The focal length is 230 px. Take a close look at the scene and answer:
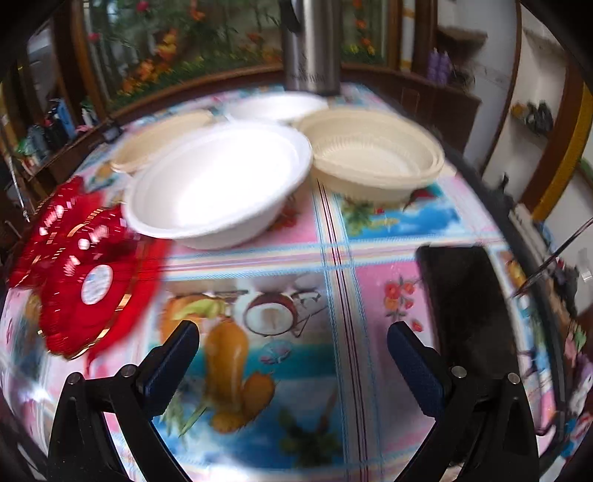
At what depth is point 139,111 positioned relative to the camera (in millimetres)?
919

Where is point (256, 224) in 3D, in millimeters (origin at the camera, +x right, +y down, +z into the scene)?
(-25, -21, 154)

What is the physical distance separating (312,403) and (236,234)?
118mm

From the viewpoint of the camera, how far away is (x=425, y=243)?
171mm

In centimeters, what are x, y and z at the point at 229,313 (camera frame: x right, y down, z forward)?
(-4.2, 3.9, 14.6)

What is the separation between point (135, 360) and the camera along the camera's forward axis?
0.123 m

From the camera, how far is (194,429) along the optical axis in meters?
0.099

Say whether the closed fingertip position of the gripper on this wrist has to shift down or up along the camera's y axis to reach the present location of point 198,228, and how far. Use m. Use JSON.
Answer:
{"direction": "up", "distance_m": 0.052}

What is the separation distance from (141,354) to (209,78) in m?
1.311

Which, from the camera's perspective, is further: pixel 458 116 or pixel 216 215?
pixel 458 116

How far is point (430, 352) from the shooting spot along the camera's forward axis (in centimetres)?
7.5

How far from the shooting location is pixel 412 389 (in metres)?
0.075

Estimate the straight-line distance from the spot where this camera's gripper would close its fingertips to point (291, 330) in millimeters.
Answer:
13

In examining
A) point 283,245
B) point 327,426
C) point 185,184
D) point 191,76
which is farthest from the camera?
point 191,76

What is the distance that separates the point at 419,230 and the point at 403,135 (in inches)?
4.33

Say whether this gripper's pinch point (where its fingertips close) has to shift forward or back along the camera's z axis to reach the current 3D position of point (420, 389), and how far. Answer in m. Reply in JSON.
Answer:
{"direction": "back", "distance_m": 0.060}

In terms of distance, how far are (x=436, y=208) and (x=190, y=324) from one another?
0.762ft

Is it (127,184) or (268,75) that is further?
(268,75)

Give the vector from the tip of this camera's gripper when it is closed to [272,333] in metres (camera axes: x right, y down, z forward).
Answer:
(-0.014, 0.012, 0.008)

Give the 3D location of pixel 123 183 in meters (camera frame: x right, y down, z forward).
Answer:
(-0.257, -0.110, 0.263)

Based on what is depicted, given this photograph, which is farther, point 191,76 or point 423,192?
point 191,76

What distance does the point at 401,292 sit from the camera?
147 millimetres

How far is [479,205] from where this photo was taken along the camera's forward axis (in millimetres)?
197

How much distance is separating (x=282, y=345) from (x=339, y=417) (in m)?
0.057

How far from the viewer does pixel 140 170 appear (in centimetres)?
16.6

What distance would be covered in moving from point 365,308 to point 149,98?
147.2cm

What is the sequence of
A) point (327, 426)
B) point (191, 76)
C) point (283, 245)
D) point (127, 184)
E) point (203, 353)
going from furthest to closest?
point (191, 76) > point (127, 184) > point (283, 245) > point (203, 353) > point (327, 426)
